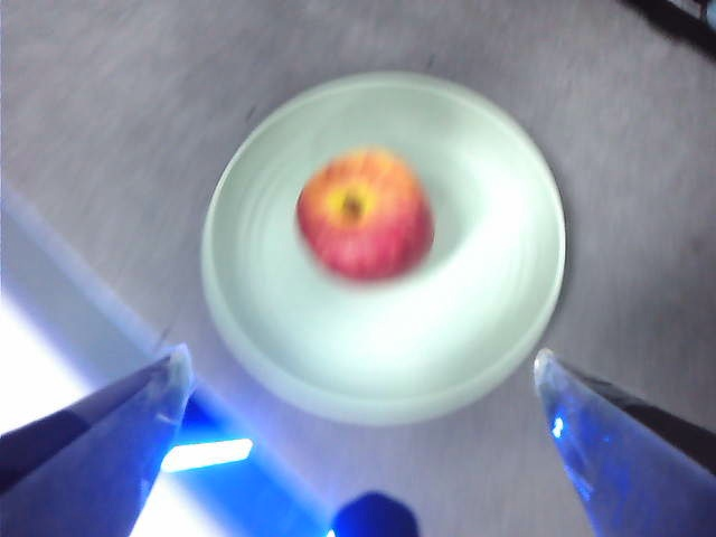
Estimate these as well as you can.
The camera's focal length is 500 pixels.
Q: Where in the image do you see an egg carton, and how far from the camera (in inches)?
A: can't see any egg carton
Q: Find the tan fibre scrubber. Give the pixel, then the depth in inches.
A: no tan fibre scrubber visible
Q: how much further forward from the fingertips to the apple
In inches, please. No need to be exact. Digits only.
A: 5
